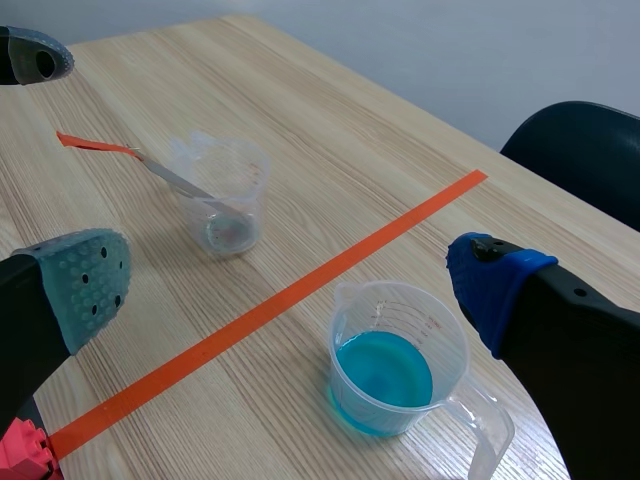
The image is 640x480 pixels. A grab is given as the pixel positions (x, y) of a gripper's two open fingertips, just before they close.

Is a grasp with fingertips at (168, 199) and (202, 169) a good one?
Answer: No

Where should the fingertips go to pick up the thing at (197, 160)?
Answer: [[157, 199], [208, 188]]

